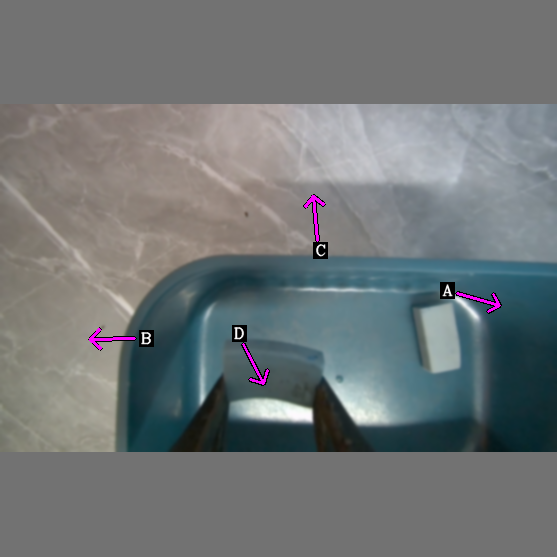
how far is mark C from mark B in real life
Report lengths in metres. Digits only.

0.20

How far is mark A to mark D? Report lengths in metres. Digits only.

0.17

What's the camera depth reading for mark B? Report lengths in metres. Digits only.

0.15

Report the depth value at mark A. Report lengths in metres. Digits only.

0.13

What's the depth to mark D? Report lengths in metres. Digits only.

0.08

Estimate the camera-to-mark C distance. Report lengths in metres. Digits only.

0.15

